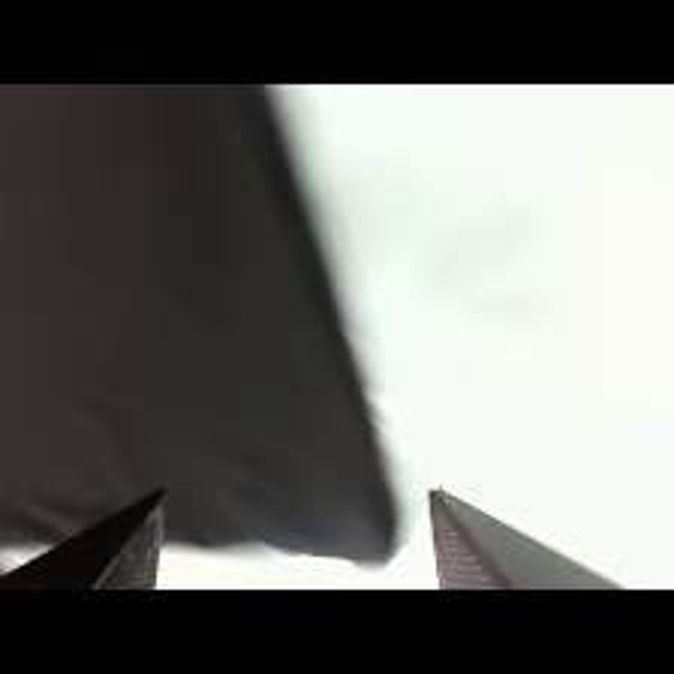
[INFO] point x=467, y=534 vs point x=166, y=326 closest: point x=467, y=534
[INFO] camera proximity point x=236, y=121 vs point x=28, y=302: point x=236, y=121
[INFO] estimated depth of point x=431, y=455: 23.8 cm
